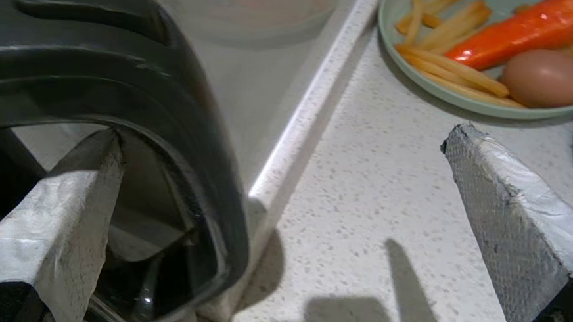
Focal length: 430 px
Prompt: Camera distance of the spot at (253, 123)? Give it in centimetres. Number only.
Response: 24.0

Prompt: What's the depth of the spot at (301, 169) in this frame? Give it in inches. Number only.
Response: 12.3

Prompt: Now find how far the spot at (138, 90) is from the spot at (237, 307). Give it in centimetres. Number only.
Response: 20.7

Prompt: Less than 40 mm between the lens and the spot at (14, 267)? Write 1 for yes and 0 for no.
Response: 0

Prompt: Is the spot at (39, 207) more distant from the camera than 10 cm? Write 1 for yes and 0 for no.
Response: 0

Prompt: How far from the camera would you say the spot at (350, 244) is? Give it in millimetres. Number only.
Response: 288

